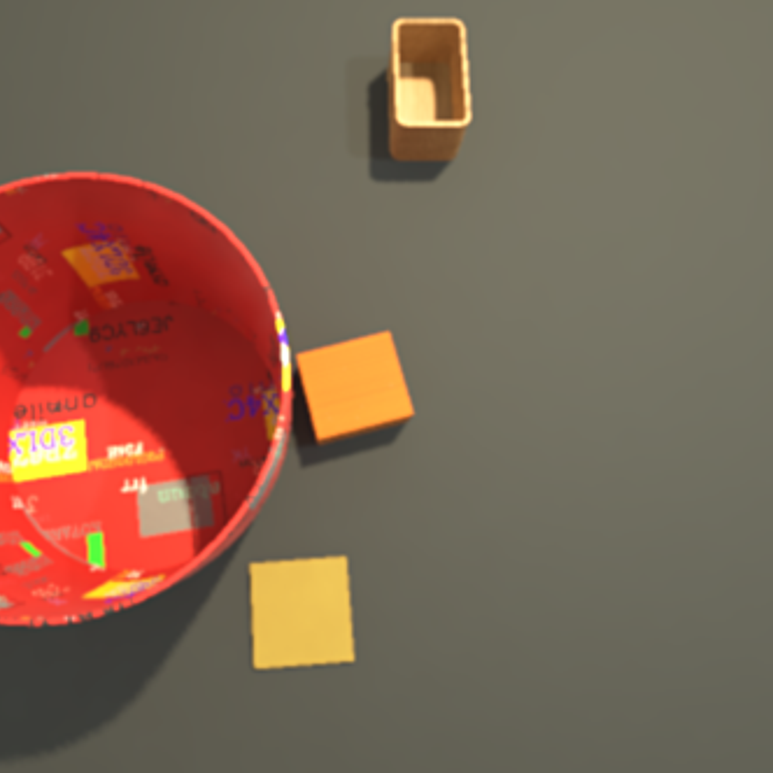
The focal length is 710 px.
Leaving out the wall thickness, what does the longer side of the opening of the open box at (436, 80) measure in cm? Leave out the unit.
8.1
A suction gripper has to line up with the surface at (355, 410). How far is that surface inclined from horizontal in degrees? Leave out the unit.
0
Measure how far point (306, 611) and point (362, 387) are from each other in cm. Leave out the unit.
14.1
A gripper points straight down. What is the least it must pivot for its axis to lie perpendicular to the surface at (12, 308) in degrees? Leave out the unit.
85
